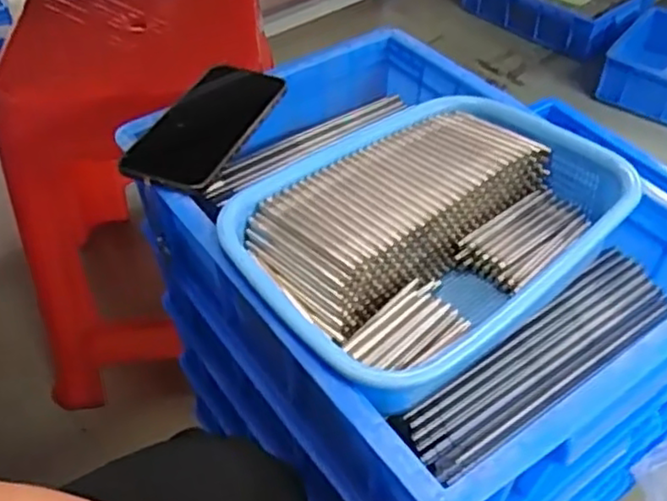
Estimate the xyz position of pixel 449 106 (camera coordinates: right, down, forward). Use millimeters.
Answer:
(101, -126, 590)

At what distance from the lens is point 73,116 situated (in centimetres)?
67.9

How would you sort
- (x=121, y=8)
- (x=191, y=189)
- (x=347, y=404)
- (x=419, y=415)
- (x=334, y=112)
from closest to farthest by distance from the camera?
(x=347, y=404) < (x=419, y=415) < (x=191, y=189) < (x=334, y=112) < (x=121, y=8)

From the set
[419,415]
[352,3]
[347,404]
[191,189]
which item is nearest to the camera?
[347,404]

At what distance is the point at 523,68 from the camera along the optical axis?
1641 millimetres

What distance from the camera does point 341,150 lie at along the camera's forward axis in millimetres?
536

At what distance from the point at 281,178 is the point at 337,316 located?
123mm

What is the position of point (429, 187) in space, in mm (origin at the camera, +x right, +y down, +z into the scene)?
(74, -48, 516)

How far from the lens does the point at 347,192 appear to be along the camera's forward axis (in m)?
0.51

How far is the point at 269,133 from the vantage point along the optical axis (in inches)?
25.00

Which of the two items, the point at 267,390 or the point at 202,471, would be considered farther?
the point at 267,390

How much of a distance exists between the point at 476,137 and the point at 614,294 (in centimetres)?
16.4

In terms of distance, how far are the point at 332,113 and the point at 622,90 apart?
102.2 centimetres

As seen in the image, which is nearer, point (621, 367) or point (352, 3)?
point (621, 367)

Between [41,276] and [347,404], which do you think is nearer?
[347,404]

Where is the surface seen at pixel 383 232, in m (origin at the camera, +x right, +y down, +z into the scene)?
(0.035, -0.013, 0.478)

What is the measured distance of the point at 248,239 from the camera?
48.5 centimetres

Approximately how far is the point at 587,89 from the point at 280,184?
127.4cm

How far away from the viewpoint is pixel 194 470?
401 mm

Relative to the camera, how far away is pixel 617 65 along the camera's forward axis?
1453 mm

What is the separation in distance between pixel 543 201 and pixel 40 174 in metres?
0.53

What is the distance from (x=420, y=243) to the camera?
1.623 feet

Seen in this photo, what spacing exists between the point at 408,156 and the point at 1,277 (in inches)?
31.97
